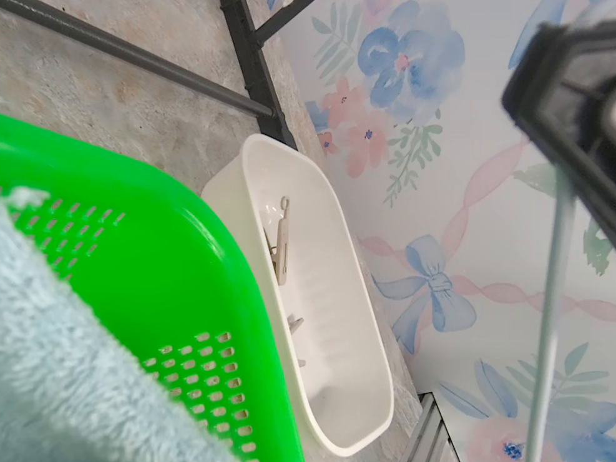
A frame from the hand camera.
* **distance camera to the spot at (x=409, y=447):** 53.6 centimetres
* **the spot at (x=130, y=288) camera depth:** 19.9 centimetres
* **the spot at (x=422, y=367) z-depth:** 69.0 centimetres
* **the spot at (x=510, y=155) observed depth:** 62.5 centimetres
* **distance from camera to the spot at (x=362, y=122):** 70.6 centimetres
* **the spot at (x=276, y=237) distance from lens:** 43.7 centimetres
